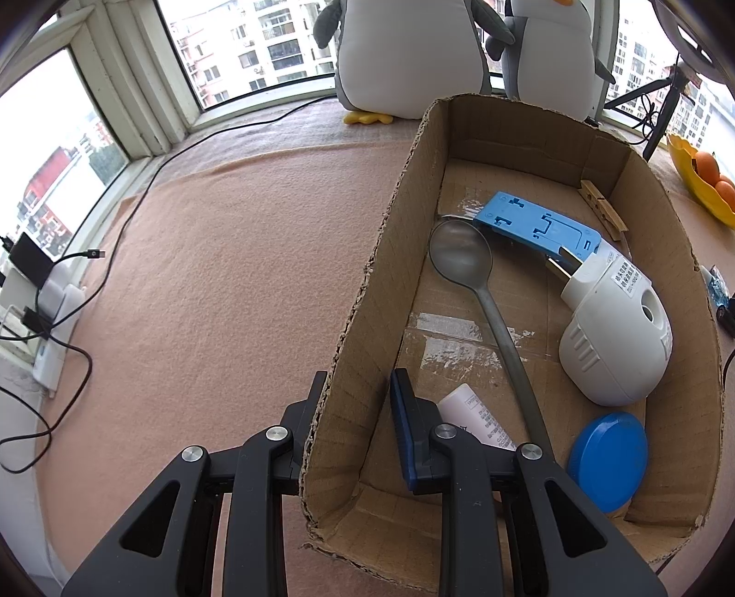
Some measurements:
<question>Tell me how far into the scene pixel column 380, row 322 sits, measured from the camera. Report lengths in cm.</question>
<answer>Depth: 10.6 centimeters.</answer>
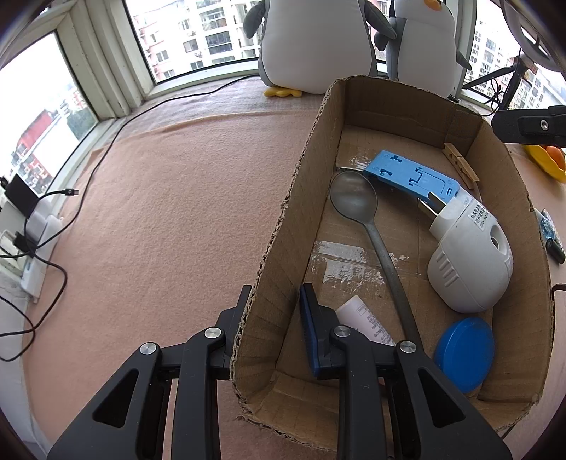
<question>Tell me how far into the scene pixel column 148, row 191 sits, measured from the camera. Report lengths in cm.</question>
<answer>Depth: 20.2 centimeters.</answer>
